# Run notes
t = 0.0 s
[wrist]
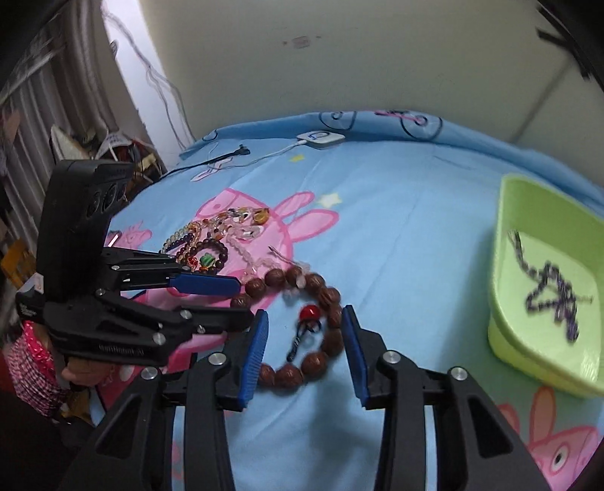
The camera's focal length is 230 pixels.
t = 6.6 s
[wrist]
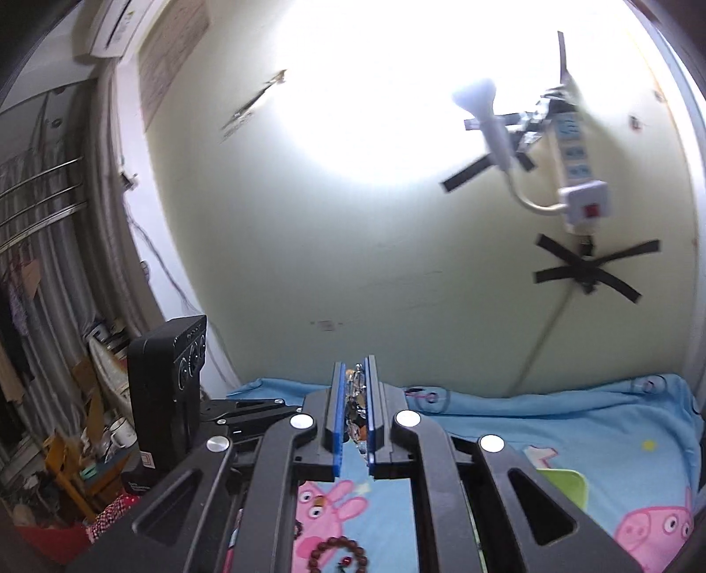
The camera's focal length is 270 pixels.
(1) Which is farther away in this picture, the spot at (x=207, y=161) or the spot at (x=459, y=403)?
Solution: The spot at (x=207, y=161)
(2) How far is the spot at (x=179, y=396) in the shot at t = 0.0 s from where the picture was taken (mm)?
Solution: About 63 mm
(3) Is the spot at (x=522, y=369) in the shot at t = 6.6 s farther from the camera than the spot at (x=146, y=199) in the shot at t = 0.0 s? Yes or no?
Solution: No
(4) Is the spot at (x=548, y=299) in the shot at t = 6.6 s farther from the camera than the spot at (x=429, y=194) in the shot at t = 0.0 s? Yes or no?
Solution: Yes
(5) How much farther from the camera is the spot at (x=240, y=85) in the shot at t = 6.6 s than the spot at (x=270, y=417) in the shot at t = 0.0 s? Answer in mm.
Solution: 291 mm
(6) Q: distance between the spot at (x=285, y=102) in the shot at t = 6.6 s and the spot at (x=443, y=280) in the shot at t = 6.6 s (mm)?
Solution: About 423 mm
